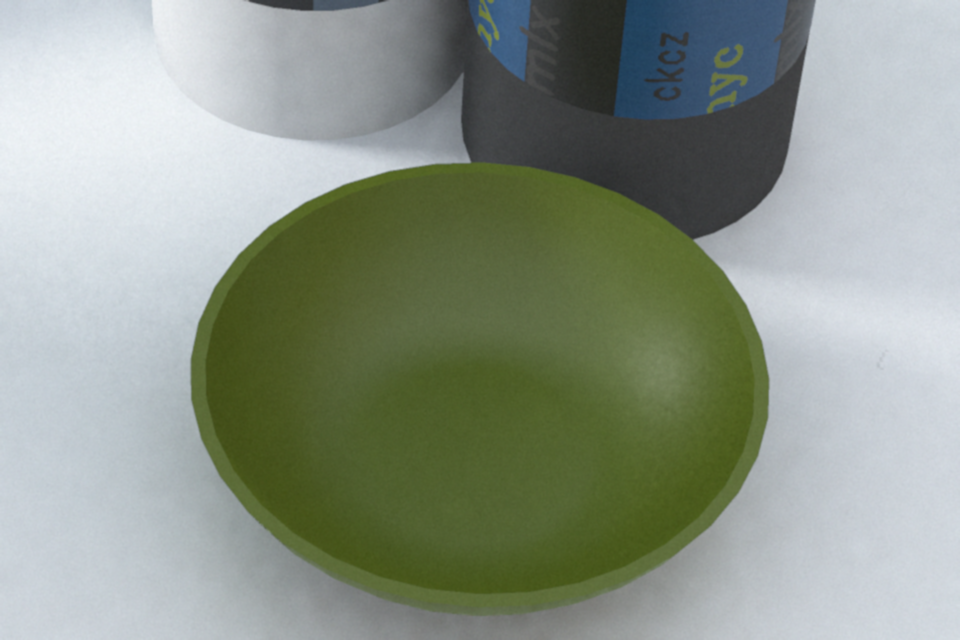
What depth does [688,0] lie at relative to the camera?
0.571 metres

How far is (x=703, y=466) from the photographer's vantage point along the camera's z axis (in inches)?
22.19

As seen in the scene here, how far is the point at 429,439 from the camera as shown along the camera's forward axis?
58.2cm

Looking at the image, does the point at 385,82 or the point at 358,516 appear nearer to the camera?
the point at 358,516

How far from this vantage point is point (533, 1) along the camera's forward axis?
1.915ft

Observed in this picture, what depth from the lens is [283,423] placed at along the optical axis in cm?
57.6

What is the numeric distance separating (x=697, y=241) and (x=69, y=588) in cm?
16.4

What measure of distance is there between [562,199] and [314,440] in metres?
0.074

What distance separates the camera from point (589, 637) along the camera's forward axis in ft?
1.825

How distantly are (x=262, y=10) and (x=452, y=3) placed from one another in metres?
0.046

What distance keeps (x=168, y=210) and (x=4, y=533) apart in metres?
0.094

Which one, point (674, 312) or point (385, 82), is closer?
point (674, 312)

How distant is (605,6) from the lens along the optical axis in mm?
574

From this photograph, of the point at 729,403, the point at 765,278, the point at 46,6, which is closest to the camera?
the point at 729,403

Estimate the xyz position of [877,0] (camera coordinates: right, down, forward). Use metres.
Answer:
(0.097, -0.078, 0.684)

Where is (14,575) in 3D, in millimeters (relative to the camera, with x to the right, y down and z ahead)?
(-93, 51, 560)

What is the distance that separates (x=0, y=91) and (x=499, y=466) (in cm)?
15.8

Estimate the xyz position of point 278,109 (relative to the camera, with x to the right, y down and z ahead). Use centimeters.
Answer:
(-4.6, -4.8, 63.7)

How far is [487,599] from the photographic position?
52.3 cm

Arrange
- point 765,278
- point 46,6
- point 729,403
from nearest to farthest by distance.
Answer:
point 729,403, point 765,278, point 46,6

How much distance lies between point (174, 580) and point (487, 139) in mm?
129

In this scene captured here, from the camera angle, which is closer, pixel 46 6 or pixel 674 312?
pixel 674 312

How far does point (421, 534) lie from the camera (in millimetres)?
566
